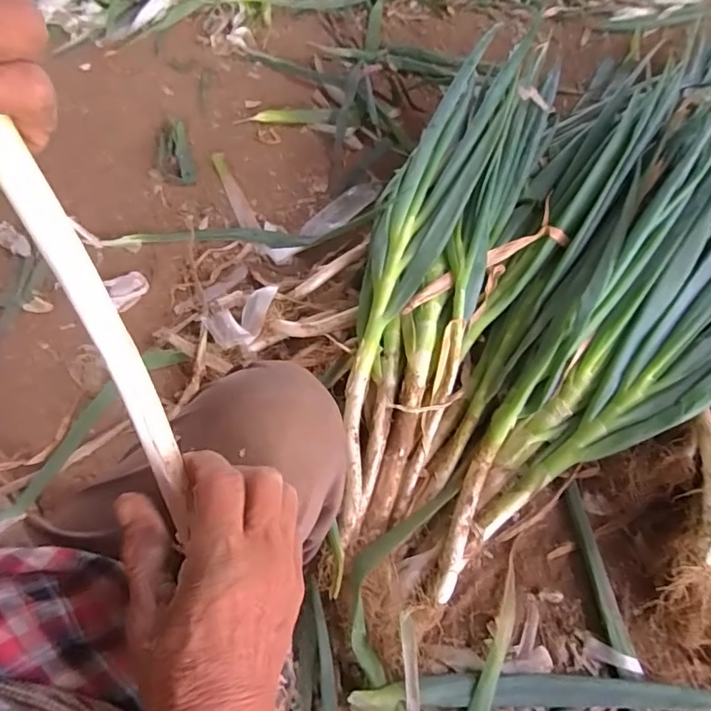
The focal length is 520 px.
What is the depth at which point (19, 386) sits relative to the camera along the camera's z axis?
29.92 inches

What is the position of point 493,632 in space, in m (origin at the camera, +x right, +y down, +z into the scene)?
(0.170, 0.340, 0.635)

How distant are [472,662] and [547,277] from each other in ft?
1.714

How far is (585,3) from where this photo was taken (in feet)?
4.158

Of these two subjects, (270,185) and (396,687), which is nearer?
(396,687)

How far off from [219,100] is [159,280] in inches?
17.85

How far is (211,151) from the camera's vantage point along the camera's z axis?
99.1 cm

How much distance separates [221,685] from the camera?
226 mm

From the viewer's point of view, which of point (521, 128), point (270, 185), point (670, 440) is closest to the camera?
point (670, 440)

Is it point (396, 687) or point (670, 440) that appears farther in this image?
point (670, 440)

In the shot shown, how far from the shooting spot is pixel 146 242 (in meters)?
0.888

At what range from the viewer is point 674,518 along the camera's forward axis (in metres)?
0.680

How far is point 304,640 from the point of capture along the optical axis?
62.7 cm

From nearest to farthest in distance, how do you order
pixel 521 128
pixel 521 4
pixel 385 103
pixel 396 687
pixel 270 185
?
pixel 396 687, pixel 521 128, pixel 270 185, pixel 385 103, pixel 521 4

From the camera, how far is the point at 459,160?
31.32 inches

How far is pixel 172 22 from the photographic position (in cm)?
115.9

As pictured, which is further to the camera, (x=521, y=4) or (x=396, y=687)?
(x=521, y=4)

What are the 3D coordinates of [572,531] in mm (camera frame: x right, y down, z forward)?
(298, 242, 709)

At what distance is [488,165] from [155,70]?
758mm

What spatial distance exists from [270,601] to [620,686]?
57.9 cm

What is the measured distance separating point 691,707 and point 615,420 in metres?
0.337

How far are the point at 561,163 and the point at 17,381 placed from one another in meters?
0.908

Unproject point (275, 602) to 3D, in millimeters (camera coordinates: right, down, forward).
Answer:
(-40, 122, 255)
